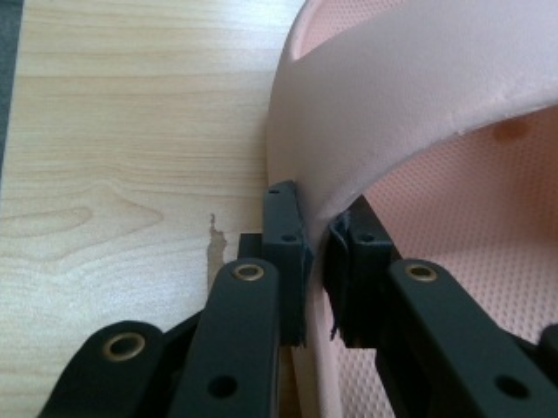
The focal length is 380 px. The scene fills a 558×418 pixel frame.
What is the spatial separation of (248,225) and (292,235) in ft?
0.234

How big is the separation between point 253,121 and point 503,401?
0.477ft

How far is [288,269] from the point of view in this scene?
0.080 metres

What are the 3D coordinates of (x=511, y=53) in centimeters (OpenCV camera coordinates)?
(5.1, -3.4, 8.3)

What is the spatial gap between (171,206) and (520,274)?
0.154 m

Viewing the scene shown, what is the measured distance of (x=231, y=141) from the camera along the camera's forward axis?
0.164 meters

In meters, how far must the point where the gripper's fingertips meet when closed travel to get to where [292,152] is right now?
0.019

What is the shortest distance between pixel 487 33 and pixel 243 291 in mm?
80

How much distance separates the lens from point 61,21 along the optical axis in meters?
0.164

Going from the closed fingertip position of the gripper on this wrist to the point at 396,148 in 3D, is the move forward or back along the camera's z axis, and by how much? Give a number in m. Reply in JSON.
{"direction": "back", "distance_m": 0.029}

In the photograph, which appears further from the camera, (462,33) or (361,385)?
(361,385)

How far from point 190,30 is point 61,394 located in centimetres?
17.4

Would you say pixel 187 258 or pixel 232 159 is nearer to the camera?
pixel 187 258

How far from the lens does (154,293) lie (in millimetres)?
131

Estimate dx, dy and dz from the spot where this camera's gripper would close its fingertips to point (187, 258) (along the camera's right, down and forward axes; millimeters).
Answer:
(-42, 16, 27)

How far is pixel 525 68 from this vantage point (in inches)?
3.17

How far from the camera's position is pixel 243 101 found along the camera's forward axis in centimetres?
17.4

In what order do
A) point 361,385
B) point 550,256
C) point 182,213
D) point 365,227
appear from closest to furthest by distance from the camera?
point 365,227 < point 361,385 < point 182,213 < point 550,256

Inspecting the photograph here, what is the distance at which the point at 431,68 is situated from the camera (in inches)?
3.43

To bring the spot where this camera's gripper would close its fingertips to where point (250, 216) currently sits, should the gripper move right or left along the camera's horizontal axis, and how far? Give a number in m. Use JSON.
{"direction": "left", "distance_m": 0.019}

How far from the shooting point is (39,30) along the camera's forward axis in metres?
0.160

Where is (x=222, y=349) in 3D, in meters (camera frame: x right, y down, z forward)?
(-0.008, 0.021, 0.055)

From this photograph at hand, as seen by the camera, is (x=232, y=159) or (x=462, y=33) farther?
(x=232, y=159)

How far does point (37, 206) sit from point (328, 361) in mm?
112

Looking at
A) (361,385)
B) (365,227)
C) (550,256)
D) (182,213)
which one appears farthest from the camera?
(550,256)

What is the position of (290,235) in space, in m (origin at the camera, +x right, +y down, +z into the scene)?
(0.002, 0.006, 0.081)

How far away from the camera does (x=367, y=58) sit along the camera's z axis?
0.320 feet
